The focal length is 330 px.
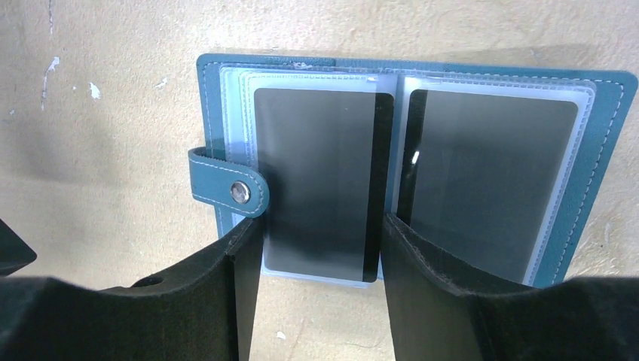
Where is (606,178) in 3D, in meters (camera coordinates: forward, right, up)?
(0.131, 0.114, 0.003)

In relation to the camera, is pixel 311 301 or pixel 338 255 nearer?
pixel 338 255

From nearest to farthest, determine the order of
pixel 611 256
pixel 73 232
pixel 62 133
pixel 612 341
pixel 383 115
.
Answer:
pixel 612 341
pixel 383 115
pixel 611 256
pixel 62 133
pixel 73 232

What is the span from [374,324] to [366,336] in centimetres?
1.0

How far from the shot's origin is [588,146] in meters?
0.116

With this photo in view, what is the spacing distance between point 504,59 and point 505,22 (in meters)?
0.012

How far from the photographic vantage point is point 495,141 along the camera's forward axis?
0.388ft

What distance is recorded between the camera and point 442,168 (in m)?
0.126

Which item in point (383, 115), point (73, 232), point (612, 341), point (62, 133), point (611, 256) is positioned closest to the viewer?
point (612, 341)

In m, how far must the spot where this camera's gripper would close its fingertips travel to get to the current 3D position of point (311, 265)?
0.022

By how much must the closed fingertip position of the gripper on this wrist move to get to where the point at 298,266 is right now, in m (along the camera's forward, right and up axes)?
(0.004, -0.011, -0.023)

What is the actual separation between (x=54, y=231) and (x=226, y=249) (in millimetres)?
164

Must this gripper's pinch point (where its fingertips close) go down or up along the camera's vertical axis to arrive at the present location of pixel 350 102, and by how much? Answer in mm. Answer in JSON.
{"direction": "up", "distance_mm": 46}

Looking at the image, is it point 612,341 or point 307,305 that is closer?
point 612,341

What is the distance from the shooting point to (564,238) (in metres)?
0.131

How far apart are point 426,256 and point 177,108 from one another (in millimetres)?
127

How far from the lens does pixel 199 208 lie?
170 mm

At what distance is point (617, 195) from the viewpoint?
0.437ft

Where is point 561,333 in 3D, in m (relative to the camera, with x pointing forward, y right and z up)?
(0.038, 0.027, -0.017)

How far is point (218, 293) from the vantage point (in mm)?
79

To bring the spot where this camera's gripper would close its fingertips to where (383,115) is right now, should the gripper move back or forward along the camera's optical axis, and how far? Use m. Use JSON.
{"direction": "back", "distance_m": 0.028}

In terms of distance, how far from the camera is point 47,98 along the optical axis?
0.526 feet

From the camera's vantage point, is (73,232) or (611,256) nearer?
(611,256)

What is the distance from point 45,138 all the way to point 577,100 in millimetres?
241

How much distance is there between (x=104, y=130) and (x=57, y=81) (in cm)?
3.0

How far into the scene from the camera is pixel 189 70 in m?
0.143

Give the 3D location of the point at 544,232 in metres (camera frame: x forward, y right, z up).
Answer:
(0.130, 0.087, -0.019)
